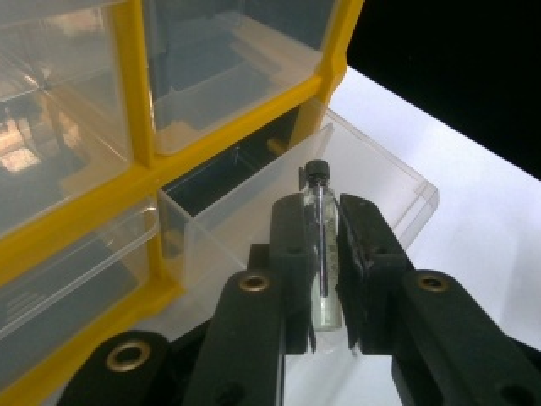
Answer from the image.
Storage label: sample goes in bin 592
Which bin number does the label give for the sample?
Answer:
The label says the sample goes in bin 592.
What's farther from the viewpoint: pixel (88,234) or the pulled-out drawer at (367,180)? Return JSON.
Answer:
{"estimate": "pulled-out drawer at (367,180)"}
How far into the scene is the vial at (320,246), counting from the camera in cm? A rough figure will do. Return JSON.
Answer:
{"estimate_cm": 9}
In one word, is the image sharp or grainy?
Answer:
Grainy
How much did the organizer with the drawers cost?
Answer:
Can't tell from the photo.
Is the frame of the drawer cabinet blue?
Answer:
No, it's yellow.
